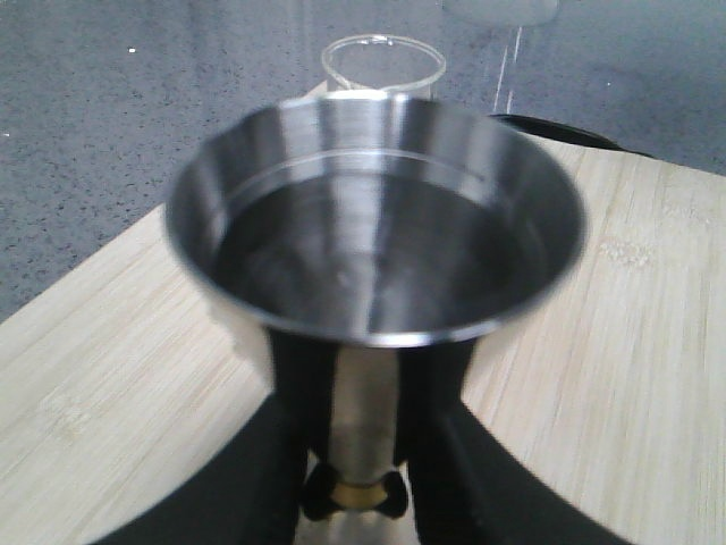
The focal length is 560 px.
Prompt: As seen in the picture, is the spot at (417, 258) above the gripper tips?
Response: Yes.

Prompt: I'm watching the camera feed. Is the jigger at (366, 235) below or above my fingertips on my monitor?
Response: The jigger at (366, 235) appears above the fingertips in the picture.

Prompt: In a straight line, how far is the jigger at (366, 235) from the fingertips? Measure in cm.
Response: The fingertips are 4.4 cm from the jigger at (366, 235).

